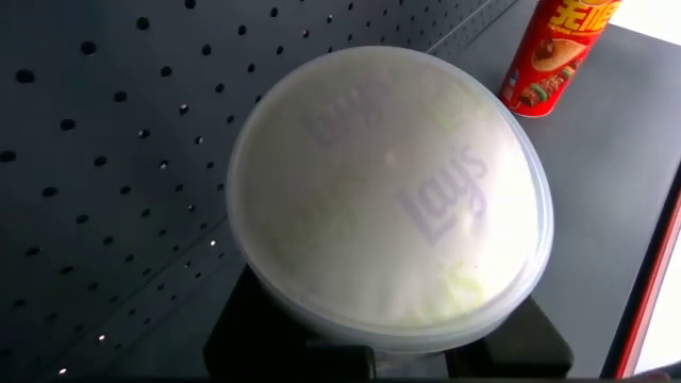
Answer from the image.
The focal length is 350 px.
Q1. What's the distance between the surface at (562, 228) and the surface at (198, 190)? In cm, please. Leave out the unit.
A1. 31.4

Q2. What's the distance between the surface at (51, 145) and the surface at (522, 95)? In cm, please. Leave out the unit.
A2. 42.6

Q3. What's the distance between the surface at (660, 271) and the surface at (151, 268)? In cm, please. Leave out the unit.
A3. 40.9

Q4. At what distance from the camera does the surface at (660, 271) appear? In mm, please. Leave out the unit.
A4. 295

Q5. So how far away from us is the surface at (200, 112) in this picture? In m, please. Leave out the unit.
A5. 0.211

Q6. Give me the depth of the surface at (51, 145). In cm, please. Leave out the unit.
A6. 15.7

